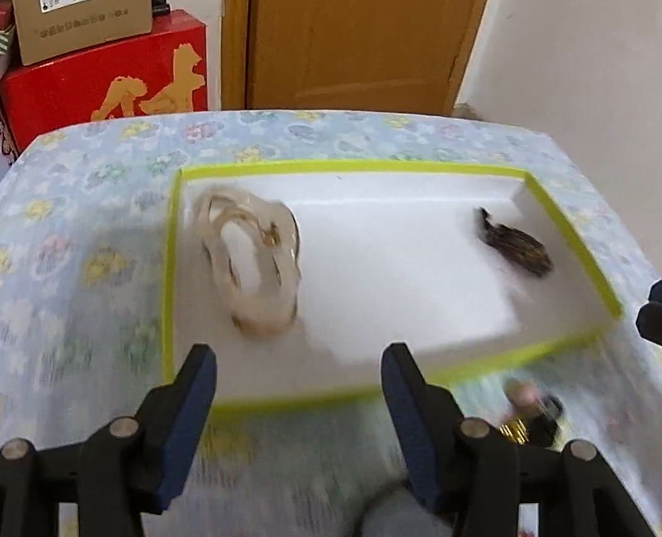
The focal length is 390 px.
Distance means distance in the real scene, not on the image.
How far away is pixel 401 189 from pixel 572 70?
1.147 meters

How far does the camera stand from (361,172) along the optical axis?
262 mm

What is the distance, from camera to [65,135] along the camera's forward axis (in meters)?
0.283

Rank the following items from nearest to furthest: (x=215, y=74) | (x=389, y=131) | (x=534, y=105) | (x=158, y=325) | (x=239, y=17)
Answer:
(x=158, y=325) < (x=389, y=131) < (x=239, y=17) < (x=215, y=74) < (x=534, y=105)

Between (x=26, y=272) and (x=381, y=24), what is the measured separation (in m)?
1.065

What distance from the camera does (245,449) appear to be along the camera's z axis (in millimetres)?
160

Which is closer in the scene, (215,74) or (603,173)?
(215,74)

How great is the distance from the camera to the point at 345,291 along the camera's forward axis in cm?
22.6

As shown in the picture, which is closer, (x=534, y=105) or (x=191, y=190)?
(x=191, y=190)

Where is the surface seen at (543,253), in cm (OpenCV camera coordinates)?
(15.9, -1.0, 25.9)

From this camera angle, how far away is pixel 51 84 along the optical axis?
0.472 meters

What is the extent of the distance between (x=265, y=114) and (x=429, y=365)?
0.867ft

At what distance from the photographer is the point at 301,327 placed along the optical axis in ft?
0.676

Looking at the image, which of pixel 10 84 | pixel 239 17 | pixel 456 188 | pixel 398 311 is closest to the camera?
pixel 398 311

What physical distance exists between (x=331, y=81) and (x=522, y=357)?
992mm

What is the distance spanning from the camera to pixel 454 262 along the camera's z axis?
25.5 centimetres

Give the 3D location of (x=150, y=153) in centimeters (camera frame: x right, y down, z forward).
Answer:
(-14.6, -9.4, 28.0)

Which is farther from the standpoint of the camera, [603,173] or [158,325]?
[603,173]

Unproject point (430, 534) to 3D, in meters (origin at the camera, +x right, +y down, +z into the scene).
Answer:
(0.049, 0.124, 0.145)

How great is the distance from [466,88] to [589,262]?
4.419 ft

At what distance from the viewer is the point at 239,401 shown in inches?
5.66

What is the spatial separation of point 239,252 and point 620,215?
126.9 cm

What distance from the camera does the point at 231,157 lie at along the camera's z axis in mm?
288
